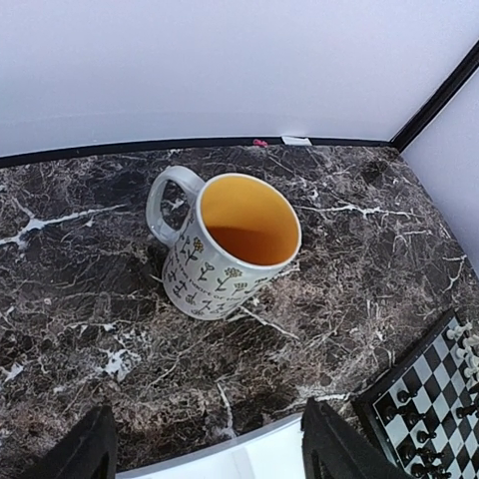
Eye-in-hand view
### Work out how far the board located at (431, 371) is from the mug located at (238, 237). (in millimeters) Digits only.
331

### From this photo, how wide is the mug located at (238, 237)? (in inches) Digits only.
4.9

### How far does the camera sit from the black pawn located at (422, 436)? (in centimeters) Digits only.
30.9

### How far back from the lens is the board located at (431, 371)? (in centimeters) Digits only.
36.7

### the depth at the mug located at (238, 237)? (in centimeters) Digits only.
32.3

